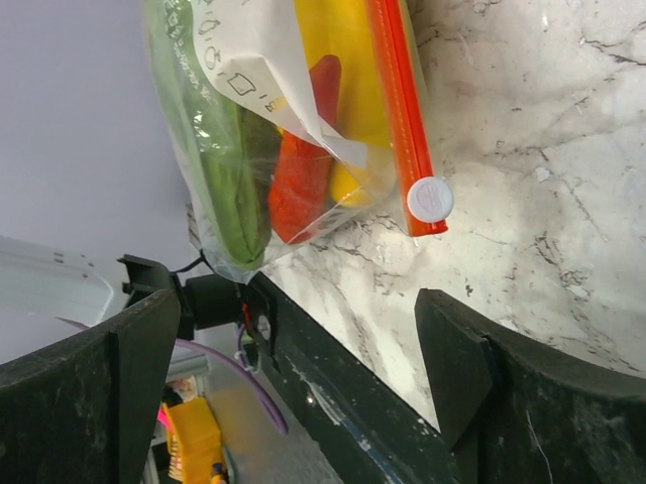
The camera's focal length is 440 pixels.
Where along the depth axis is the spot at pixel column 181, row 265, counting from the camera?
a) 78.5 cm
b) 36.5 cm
a
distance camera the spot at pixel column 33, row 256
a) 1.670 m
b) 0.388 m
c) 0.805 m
b
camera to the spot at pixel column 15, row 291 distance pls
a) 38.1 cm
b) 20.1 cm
a
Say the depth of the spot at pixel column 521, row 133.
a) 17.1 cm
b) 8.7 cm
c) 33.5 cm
a
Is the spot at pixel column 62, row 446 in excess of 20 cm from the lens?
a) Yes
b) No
b
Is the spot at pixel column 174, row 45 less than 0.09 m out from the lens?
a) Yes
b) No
b
